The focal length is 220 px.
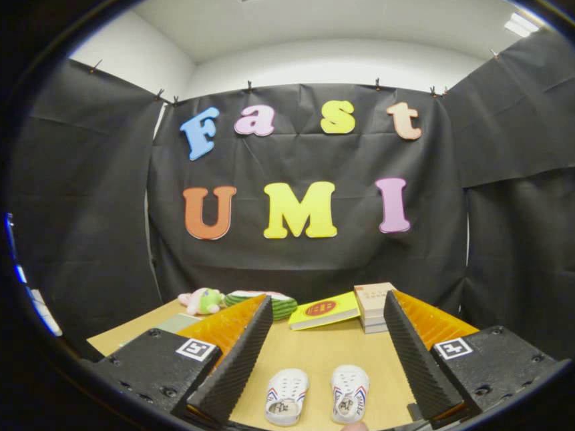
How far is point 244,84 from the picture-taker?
1.560 metres

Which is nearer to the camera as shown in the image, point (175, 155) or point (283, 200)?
point (283, 200)

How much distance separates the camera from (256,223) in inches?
44.45

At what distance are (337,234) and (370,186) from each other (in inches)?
13.25

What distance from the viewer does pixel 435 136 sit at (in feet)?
3.293

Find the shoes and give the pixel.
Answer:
[349, 387]

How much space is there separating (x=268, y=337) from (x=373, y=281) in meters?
0.633

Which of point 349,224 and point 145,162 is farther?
point 145,162

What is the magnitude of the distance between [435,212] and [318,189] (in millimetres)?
653

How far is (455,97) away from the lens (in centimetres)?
87.9

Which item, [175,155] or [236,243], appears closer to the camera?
[236,243]

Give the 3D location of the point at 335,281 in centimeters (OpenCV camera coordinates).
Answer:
(23.0, 37.9, 103.1)

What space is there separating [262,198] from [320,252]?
1.436 ft

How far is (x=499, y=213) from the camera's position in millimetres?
664

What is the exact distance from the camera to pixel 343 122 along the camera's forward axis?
3.752ft

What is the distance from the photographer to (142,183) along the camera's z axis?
3.884 feet

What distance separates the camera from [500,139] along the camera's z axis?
594 millimetres

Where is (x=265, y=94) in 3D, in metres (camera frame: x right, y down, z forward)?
(-0.192, -0.937, 1.278)
